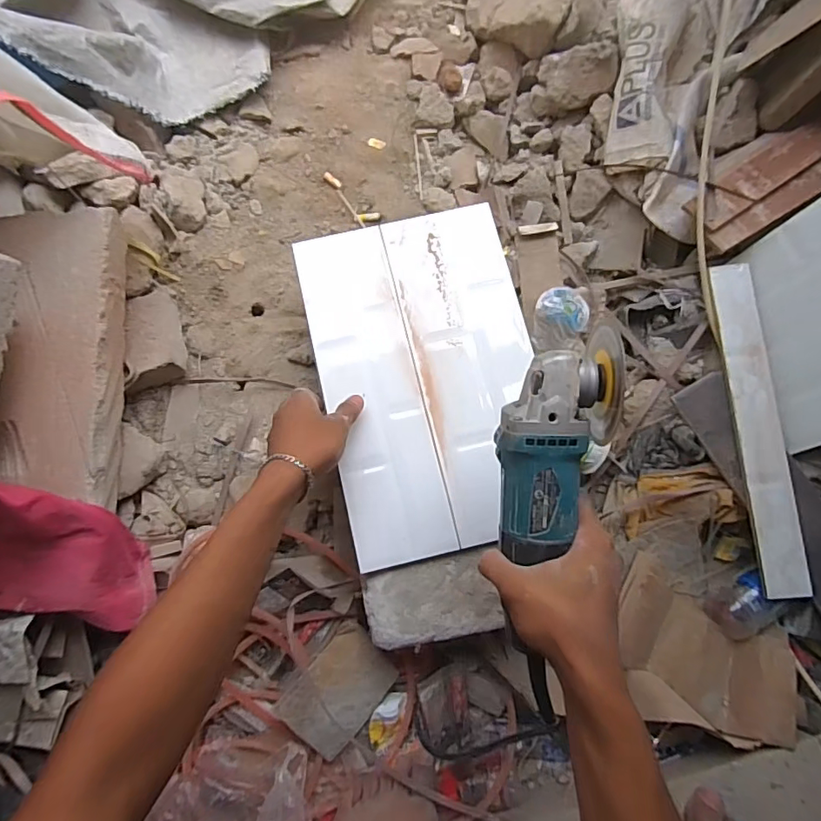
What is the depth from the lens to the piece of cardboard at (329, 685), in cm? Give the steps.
Edge pixels: (375, 646), (296, 736)
Actual size across the view ≈ 13.7 cm
Size in pixels = √((375 - 296)² + (736 - 646)²) = 120 px
Focal length ≈ 510 px
Distance = focal length × actual size / size in pixels = 510 × 13.7 / 120 = 58.2 cm
